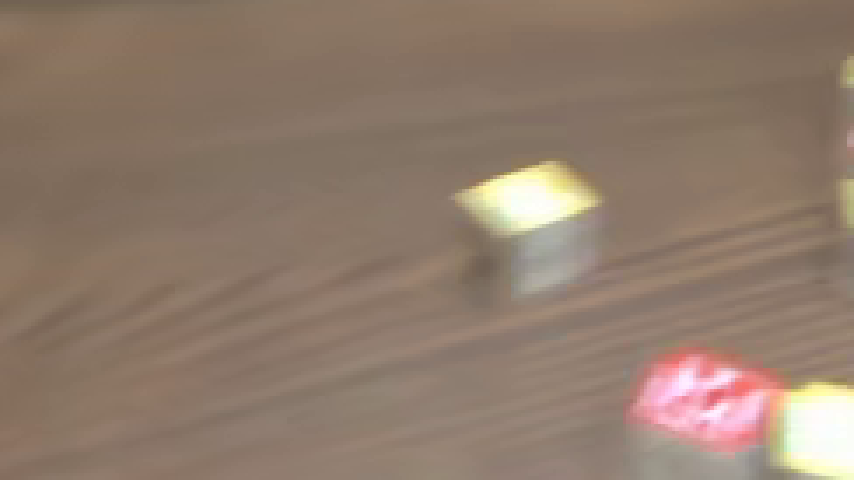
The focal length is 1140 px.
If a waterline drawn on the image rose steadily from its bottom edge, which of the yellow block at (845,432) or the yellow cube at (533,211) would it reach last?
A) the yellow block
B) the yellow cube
B
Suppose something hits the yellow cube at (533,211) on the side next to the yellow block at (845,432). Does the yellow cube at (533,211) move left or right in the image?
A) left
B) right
A
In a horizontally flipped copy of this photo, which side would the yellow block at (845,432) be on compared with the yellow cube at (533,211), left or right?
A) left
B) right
A
